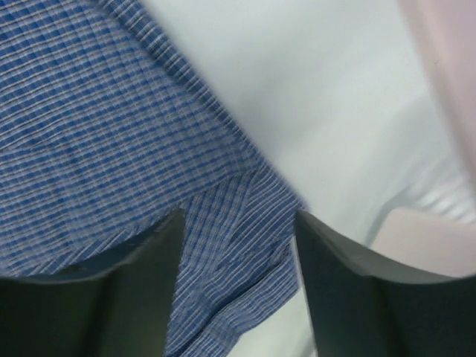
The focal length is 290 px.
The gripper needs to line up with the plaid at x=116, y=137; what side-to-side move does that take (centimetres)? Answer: 8.4 to the left
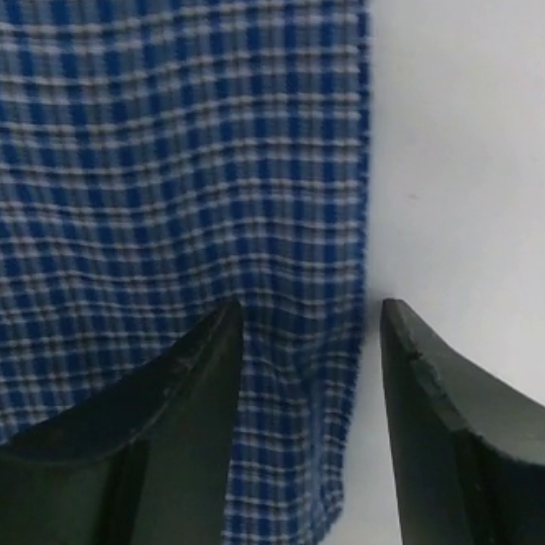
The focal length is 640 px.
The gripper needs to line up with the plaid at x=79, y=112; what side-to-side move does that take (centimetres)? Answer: 4.5 to the left
